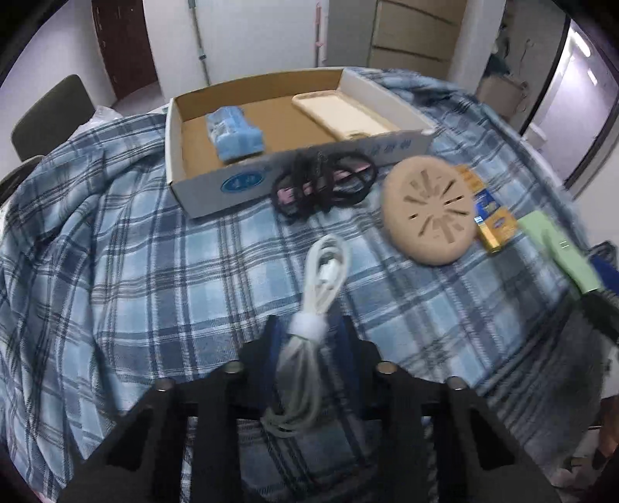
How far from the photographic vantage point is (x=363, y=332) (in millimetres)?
134

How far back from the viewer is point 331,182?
149 millimetres

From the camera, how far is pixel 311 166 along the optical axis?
14.8 centimetres

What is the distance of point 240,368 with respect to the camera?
0.255ft

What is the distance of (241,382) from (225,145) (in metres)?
0.173

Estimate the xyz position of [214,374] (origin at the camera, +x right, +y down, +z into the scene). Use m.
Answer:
(-0.034, 0.040, 0.073)

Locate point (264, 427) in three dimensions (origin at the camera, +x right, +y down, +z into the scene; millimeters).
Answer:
(-24, 91, 105)

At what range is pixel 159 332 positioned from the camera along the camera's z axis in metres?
0.126

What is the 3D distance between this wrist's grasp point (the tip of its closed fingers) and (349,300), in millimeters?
30

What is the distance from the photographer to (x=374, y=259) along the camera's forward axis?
157mm

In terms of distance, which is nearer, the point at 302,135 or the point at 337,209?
the point at 337,209

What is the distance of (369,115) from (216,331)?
286mm

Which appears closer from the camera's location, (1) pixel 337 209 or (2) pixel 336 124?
(1) pixel 337 209

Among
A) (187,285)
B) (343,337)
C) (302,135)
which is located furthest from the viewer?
(302,135)

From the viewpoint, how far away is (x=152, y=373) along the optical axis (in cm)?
11.2

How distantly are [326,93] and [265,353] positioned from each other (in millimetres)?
329

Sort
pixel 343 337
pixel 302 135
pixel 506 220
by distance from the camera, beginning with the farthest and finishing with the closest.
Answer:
pixel 302 135
pixel 506 220
pixel 343 337

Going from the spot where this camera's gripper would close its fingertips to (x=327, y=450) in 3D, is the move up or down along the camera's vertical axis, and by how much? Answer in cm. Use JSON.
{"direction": "down", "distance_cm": 6.8}

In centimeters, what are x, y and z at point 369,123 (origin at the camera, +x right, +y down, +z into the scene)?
(7.1, -16.2, 24.1)

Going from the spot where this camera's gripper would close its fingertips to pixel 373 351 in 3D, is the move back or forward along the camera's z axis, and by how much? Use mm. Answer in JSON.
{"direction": "back", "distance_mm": 40}

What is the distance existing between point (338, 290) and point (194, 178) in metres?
0.112

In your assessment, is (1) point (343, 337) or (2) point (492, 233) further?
(2) point (492, 233)

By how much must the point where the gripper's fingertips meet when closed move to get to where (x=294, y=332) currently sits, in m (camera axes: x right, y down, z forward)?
(-0.007, 0.002, -0.013)

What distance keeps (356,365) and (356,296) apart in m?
0.065

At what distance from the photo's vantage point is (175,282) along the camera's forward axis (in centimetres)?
14.3

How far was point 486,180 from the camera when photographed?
219mm
